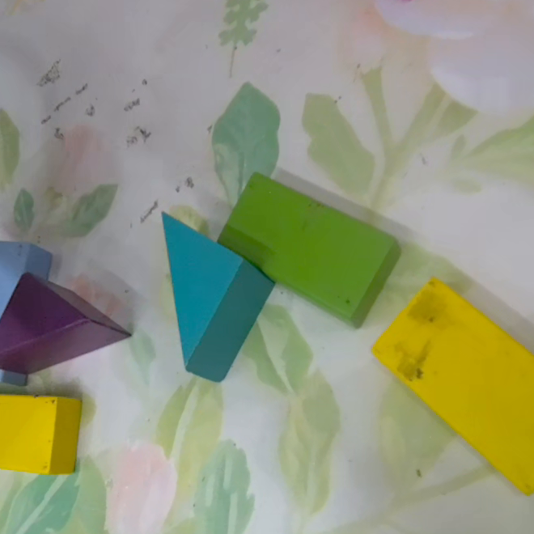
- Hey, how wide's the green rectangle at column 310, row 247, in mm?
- Roughly 29 mm.
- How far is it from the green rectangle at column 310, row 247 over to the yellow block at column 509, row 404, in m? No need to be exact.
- Just about 0.08 m.
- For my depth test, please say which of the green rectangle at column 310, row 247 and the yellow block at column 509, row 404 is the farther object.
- I'd go with the green rectangle.
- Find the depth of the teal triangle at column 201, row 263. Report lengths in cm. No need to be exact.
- Maybe 19 cm.
